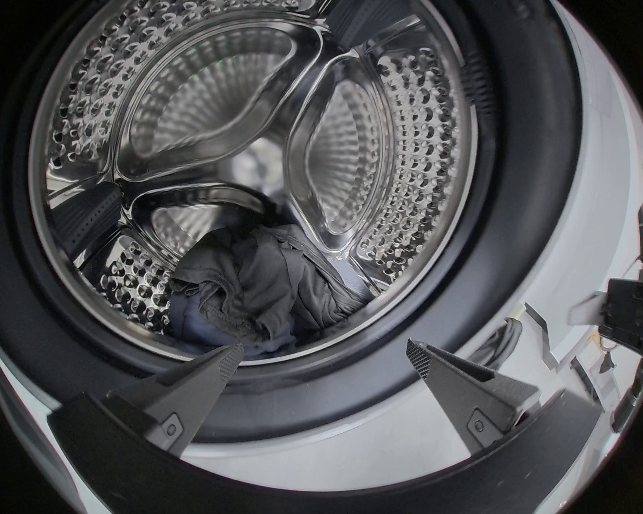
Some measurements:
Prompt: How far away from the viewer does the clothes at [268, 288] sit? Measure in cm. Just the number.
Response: 18.4

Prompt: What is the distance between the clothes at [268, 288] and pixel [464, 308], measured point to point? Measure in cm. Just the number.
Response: 18.6

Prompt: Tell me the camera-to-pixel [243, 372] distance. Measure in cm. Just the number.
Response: 13.7

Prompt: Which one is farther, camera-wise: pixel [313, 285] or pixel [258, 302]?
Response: pixel [313, 285]

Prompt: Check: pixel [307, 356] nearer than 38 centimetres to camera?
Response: Yes.

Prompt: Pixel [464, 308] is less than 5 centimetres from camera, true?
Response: No.

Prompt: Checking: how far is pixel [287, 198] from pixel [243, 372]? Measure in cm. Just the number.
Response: 25.3

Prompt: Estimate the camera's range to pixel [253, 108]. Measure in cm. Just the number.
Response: 18.7

